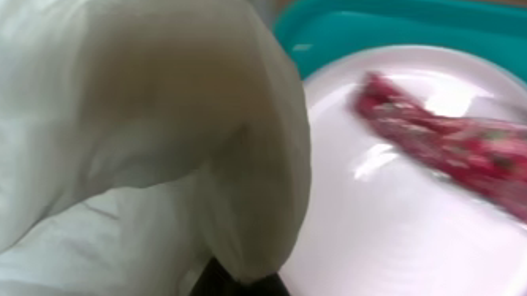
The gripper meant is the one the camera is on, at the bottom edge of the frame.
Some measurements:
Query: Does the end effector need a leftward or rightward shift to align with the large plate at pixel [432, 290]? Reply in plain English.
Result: To bring the tool in line with the large plate, nudge it right.
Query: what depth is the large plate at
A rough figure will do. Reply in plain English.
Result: The large plate appears at a camera distance of 30 cm.
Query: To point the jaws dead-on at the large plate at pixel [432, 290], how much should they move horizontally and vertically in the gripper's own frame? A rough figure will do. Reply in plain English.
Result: Aligning the claw with the large plate at pixel [432, 290] in the end effector's frame takes 11 cm to the right and 16 cm down.
